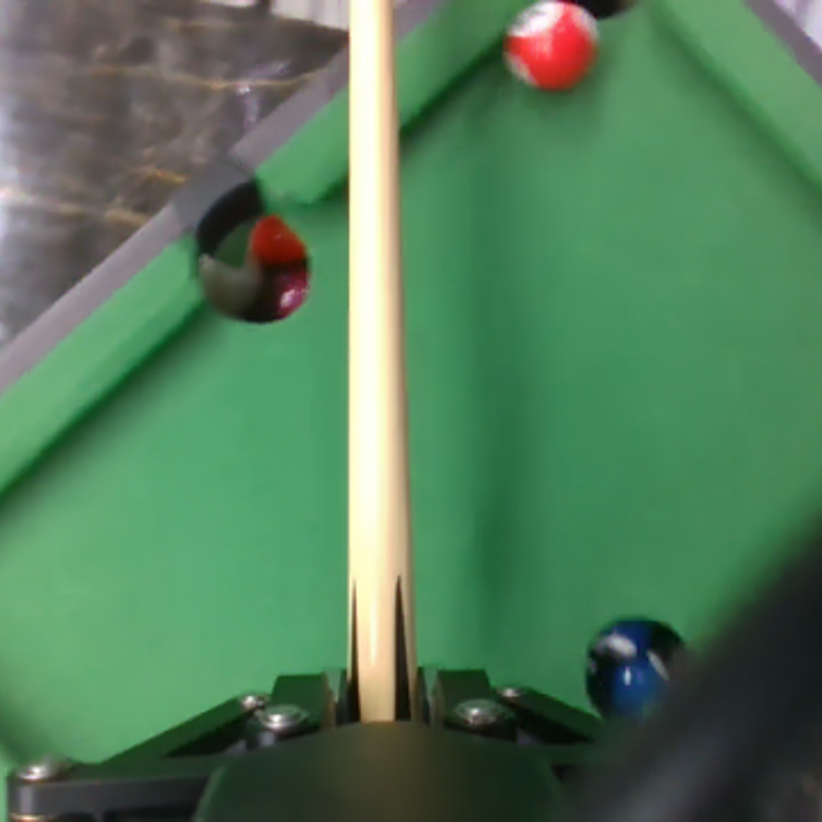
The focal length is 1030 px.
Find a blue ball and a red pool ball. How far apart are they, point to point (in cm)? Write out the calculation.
Blue ball: at (633, 651), depth ≈ 32.7 cm
Red pool ball: at (542, 49), depth ≈ 30.9 cm
Difference across the image ≈ 18.7 cm
Depth difference = 32.7 - 30.9 = 1.8 cm
Straight-line distance = √(difference across the image² + depth difference²) = √(18.7² + 1.8²) = 18.8 cm
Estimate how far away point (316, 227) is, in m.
0.320
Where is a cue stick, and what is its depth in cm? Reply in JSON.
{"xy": [380, 551], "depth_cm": 17.1}
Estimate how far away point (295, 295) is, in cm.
33.6
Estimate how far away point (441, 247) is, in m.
0.323
